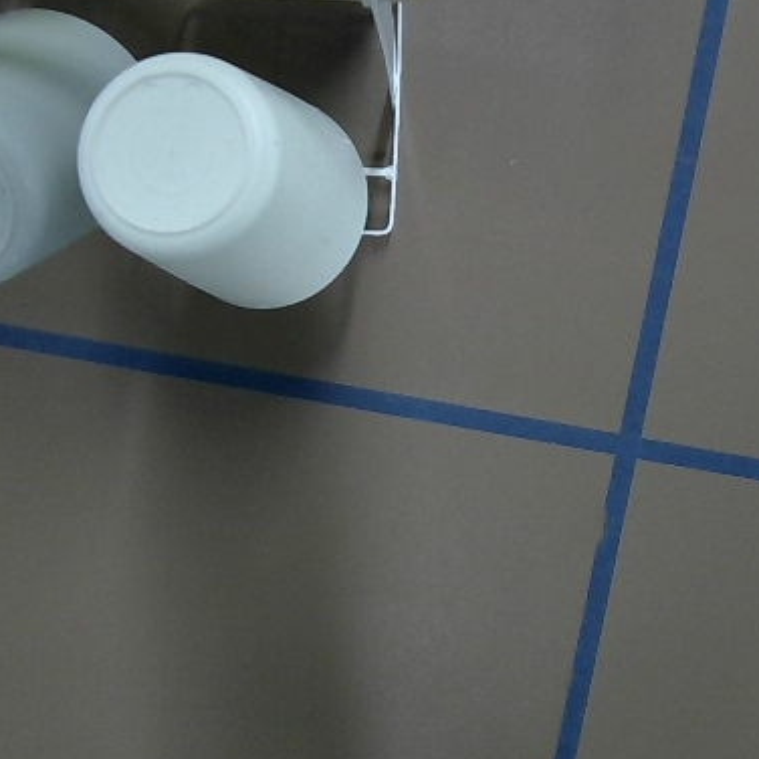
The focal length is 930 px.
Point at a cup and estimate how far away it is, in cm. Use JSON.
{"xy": [214, 174], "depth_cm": 24.7}
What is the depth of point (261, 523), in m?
0.420
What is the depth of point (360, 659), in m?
0.424
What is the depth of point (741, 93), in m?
0.412
